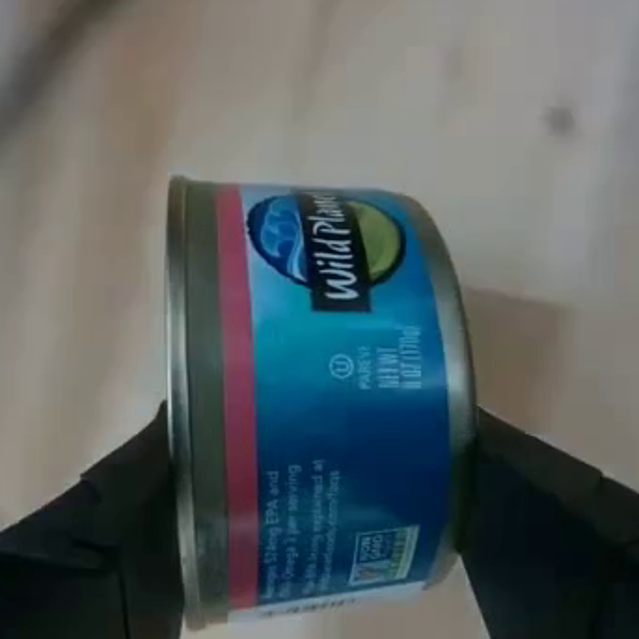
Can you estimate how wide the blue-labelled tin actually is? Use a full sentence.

To grasp the blue-labelled tin, the gripper must open about 4.3 centimeters.

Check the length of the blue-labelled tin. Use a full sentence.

The object referred to as the blue-labelled tin is roughly 6.7 centimeters long.

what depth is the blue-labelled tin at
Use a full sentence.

From where the picture was taken, the blue-labelled tin is about 8.2 centimeters away.

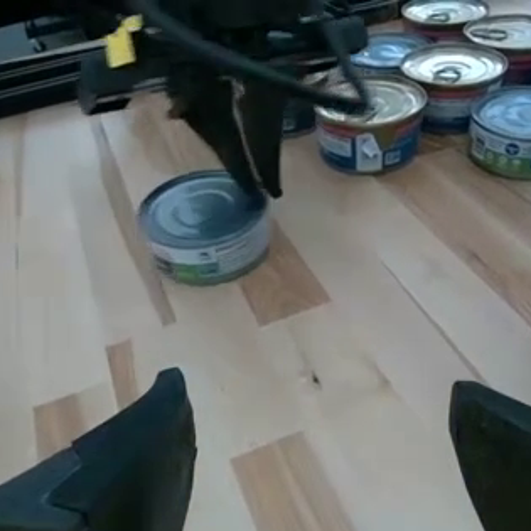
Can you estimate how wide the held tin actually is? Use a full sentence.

To grasp the held tin, the gripper must open about 7.8 centimeters.

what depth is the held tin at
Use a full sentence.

From where the picture was taken, the held tin is about 33.7 centimeters away.

